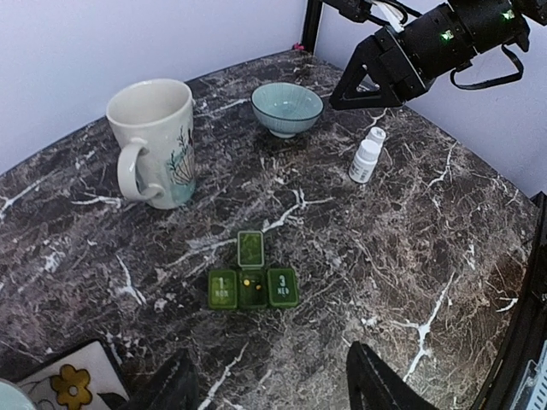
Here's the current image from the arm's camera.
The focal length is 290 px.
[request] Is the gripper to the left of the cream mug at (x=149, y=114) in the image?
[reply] nope
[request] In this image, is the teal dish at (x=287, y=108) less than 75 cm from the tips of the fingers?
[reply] yep
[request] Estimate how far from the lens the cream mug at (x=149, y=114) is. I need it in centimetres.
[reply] 31 cm
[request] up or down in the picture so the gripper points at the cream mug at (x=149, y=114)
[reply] up
